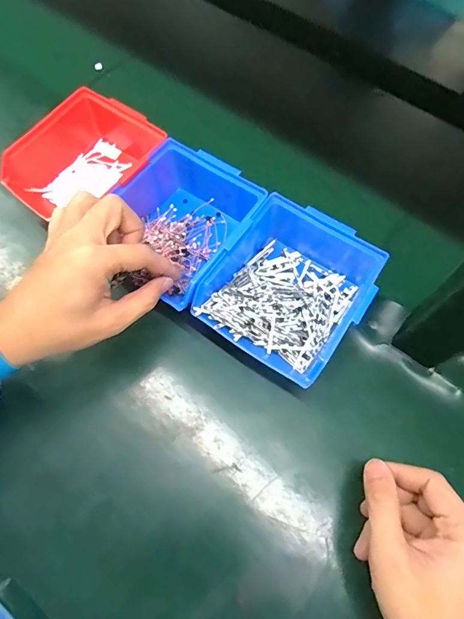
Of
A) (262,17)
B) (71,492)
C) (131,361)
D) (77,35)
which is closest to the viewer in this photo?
(71,492)

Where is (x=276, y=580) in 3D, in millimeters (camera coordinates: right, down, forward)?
(33, 204, 295)

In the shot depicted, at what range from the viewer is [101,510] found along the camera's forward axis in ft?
1.036

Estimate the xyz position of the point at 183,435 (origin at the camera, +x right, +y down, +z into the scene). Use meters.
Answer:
(-0.042, 0.108, 0.339)

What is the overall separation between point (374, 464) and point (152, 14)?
1.318 m

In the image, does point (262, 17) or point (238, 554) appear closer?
point (238, 554)

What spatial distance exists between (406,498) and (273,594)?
12.3cm

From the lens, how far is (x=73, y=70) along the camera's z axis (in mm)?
525

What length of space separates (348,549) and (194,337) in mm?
215

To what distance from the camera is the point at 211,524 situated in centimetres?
31.0

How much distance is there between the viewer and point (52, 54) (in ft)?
1.724

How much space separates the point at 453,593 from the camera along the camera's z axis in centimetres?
24.3

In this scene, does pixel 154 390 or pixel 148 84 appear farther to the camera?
pixel 148 84

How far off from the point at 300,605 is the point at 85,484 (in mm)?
190

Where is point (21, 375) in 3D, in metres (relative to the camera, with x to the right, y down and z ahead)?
(-0.189, 0.059, 0.353)

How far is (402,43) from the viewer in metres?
1.156

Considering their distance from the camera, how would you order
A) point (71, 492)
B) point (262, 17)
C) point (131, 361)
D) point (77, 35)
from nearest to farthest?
point (71, 492)
point (131, 361)
point (77, 35)
point (262, 17)

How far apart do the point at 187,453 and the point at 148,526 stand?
0.061m

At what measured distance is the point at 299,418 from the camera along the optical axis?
1.147 feet

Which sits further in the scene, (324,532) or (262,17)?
(262,17)

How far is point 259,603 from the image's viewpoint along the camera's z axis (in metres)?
0.289

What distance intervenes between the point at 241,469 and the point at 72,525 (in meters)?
0.140

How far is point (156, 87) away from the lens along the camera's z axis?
0.567 m
